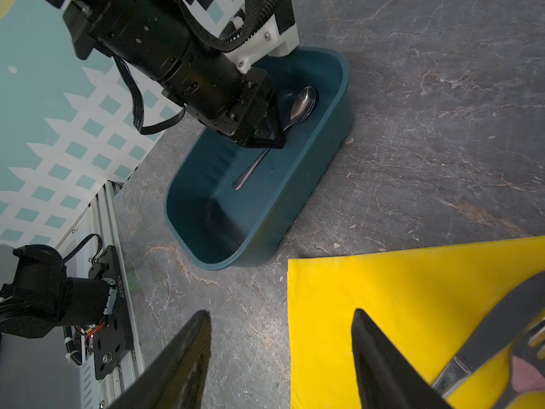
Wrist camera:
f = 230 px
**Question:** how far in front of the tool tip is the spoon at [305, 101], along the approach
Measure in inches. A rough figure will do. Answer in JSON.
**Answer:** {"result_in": 10}

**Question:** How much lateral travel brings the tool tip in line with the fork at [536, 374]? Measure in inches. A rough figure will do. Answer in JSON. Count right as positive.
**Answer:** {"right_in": 6}

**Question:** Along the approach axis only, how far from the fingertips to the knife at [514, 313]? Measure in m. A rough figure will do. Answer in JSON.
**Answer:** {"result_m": 0.04}

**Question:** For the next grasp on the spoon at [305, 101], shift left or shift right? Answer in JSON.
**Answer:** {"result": "right"}

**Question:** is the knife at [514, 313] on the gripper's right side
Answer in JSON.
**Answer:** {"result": true}

